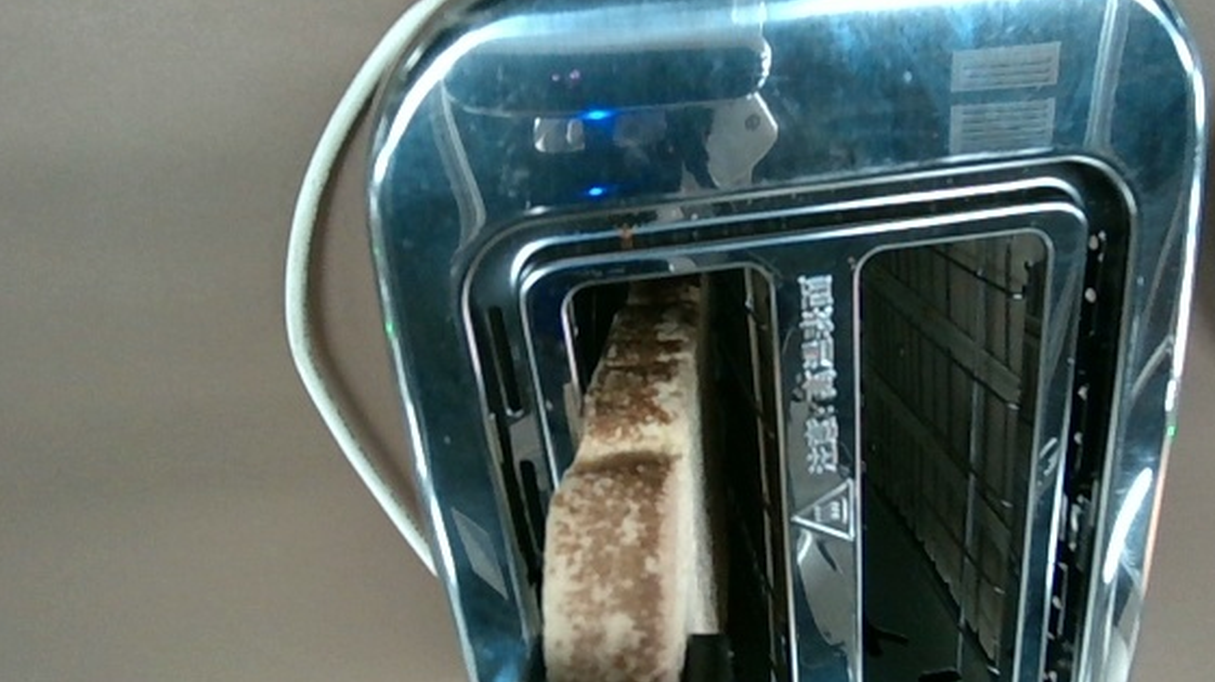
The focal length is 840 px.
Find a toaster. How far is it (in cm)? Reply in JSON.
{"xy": [904, 120], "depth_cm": 13.8}
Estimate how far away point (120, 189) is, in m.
0.30
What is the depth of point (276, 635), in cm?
37.7
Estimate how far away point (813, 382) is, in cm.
15.7
